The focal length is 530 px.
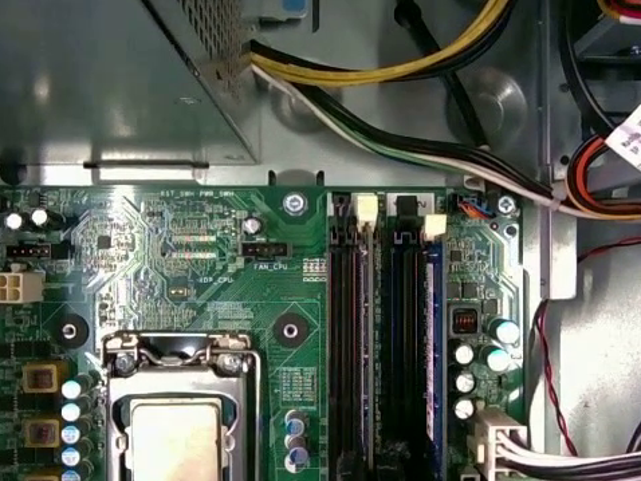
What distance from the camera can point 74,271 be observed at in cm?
18.4

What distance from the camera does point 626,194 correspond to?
0.174 m

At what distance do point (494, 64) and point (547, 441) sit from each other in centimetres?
14.1

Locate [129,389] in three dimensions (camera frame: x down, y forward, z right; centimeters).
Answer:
(5.0, 17.6, -6.3)

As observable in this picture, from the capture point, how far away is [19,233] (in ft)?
0.603

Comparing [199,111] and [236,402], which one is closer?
[199,111]

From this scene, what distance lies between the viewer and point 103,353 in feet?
0.584

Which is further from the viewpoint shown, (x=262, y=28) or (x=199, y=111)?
(x=262, y=28)

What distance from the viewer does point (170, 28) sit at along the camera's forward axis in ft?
0.282

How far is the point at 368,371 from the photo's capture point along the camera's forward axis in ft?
0.568

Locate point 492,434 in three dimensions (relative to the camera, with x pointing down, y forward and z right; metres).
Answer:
(0.059, 0.158, 0.053)

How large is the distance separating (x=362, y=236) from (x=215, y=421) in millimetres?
78

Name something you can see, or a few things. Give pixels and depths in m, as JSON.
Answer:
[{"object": "CPU socket", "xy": [176, 441], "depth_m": 0.175}]

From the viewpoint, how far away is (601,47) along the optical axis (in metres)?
0.181

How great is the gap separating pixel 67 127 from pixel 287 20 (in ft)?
0.303

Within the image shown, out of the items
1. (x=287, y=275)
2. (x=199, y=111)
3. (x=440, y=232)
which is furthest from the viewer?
(x=287, y=275)

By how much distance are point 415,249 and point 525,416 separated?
73 mm

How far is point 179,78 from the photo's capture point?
104 mm
